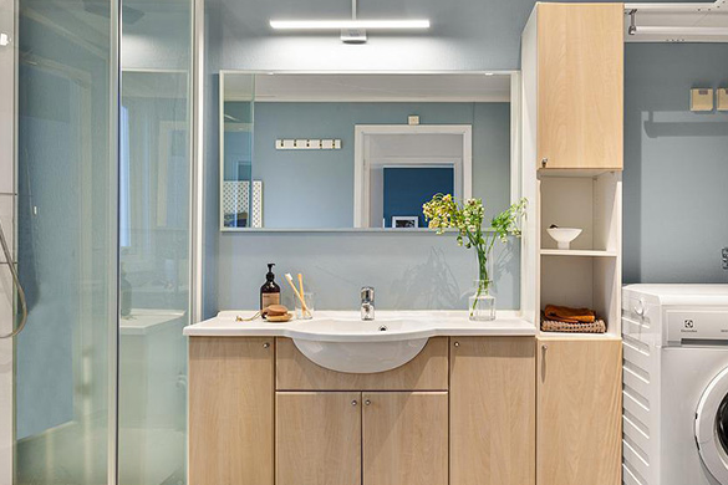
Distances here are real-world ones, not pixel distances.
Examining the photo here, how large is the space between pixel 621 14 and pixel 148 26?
1.71 meters

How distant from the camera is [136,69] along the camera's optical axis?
2.19 meters

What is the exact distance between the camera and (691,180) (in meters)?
2.63

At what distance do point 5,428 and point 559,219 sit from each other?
7.04 feet

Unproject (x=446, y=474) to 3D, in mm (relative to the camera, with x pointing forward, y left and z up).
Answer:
(2315, -315, -885)

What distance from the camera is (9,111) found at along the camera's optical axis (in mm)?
1947

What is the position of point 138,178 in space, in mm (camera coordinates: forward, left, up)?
(2220, 752, 213)

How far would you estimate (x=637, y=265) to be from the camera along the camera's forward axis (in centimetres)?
265

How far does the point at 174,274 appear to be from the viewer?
2510 mm

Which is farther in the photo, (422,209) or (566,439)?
(422,209)

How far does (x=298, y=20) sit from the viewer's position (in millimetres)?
2848

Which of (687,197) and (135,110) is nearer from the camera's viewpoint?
(135,110)

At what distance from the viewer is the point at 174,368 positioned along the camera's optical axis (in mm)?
2450

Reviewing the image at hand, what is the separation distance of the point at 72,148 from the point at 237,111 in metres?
0.95

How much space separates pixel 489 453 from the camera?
90.8 inches

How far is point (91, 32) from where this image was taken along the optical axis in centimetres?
202

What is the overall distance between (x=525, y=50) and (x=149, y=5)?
1.46 metres

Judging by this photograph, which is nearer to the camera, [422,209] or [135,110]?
[135,110]

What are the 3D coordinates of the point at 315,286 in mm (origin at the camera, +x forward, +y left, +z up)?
(2838, 211, -202)

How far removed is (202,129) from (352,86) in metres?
0.67

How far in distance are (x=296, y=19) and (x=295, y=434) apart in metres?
1.79
